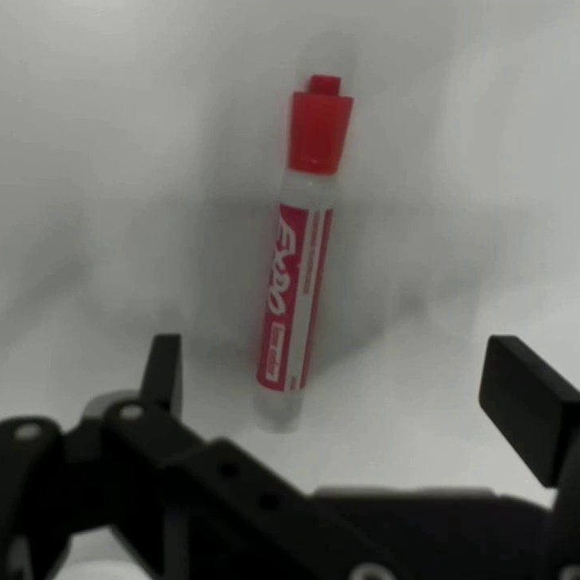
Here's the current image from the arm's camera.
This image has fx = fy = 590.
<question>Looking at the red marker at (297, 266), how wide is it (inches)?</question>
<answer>0.6 inches.</answer>
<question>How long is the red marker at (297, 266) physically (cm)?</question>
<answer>11.5 centimeters.</answer>
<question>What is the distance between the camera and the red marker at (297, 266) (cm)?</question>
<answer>17.6 centimeters.</answer>
